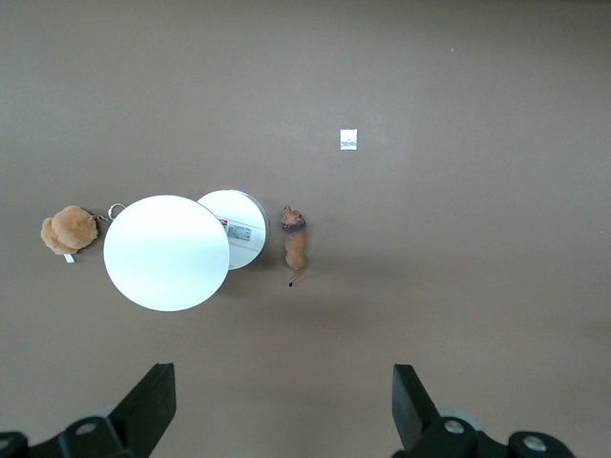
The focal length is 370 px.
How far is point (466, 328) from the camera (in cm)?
58.3
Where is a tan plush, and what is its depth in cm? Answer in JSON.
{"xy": [67, 233], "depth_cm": 54.5}
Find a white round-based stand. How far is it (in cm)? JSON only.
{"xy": [166, 245], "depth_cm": 35.7}
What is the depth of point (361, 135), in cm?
54.6
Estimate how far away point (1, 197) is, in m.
0.572
